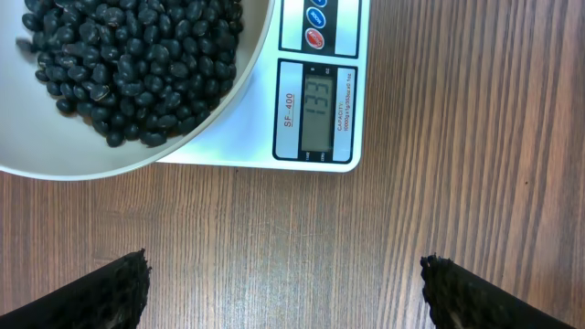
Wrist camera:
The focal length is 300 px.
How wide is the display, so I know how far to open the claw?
2.0 cm

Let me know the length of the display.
5.1 cm

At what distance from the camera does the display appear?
20.2 cm

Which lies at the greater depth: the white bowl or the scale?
The scale

